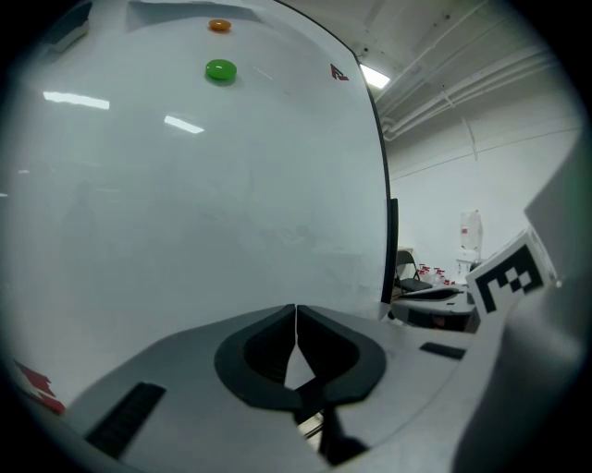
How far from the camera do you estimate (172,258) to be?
0.076 m

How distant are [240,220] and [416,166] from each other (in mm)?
3449

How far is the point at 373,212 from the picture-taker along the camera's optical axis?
0.234 m

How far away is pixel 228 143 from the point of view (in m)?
0.094

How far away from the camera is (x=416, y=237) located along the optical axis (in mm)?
2192

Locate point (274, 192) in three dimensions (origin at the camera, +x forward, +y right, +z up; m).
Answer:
(0.120, -0.019, 0.039)

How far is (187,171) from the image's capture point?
3.09 inches

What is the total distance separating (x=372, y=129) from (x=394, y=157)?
352.6 centimetres

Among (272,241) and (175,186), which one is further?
(272,241)

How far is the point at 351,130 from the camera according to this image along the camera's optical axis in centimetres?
19.4

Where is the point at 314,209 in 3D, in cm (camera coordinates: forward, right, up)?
(14.9, 2.1, 3.0)

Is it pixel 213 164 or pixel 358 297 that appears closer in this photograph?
pixel 213 164

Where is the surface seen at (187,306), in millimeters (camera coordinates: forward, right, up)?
(81, -80, -51)

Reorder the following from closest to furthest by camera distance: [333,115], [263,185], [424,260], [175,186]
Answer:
1. [175,186]
2. [263,185]
3. [333,115]
4. [424,260]

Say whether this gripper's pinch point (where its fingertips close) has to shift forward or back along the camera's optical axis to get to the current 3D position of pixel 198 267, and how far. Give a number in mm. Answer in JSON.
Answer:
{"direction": "back", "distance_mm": 23}

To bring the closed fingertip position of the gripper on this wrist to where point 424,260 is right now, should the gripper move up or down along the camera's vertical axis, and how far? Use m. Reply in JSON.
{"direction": "down", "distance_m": 0.375}

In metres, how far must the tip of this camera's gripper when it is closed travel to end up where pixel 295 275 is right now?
0.032

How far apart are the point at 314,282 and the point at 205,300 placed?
0.109 meters

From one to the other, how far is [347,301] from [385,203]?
0.219 meters

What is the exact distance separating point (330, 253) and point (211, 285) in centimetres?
13.0

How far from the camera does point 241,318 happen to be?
7.8 cm

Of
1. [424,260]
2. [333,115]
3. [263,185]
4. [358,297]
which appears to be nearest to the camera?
[263,185]

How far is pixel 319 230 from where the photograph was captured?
15.5 centimetres

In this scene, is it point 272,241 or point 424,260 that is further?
point 424,260

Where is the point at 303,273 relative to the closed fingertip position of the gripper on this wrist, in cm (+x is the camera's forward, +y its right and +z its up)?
(3.3, 0.0, 1.4)

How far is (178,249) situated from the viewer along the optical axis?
0.079m

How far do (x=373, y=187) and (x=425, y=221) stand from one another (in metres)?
2.874
